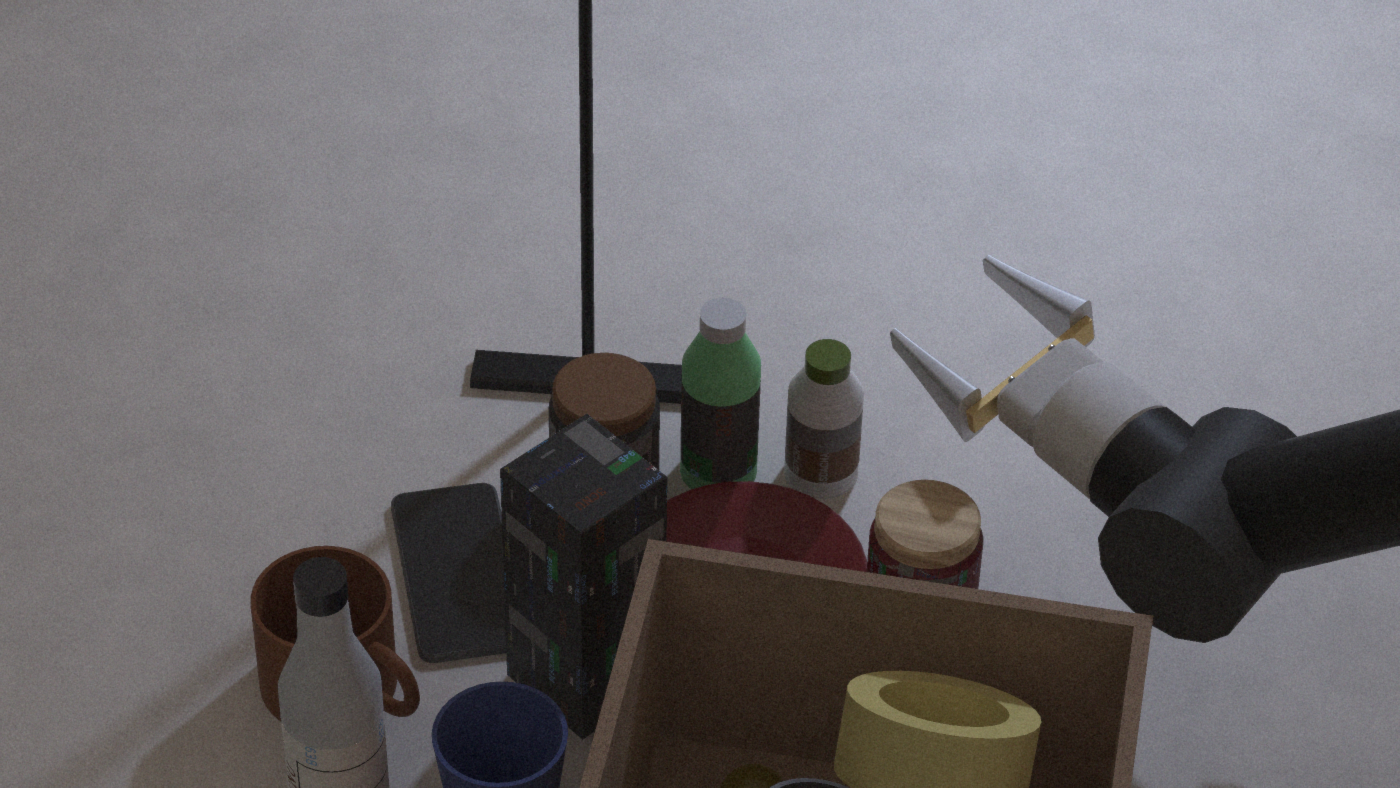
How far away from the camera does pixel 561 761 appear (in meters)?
2.02

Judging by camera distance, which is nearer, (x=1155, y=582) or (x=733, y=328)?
(x=1155, y=582)

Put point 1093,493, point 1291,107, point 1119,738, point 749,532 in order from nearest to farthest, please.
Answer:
1. point 1119,738
2. point 1093,493
3. point 749,532
4. point 1291,107

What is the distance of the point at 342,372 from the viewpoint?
238.4 centimetres

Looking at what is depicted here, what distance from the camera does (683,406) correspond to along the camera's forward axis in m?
2.27

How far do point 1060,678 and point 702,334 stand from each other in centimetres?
34.5

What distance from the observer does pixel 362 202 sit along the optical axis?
8.233 feet

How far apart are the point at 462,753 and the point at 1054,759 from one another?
359 millimetres

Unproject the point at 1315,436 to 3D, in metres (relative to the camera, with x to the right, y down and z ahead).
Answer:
(0.358, 0.025, 2.009)

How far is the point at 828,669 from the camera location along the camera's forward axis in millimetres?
2082

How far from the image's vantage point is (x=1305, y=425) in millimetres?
2363

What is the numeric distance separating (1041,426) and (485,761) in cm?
39.5

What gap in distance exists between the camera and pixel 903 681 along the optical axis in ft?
6.60

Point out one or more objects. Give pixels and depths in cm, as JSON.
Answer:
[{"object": "box", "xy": [574, 560], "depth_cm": 204.4}, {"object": "bottle", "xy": [720, 399], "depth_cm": 224.0}]

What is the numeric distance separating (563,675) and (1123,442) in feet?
1.22

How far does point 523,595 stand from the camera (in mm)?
2118

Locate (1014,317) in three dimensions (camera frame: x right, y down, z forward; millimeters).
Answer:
(222, -54, 2435)

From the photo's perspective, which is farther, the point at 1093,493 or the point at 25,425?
the point at 25,425
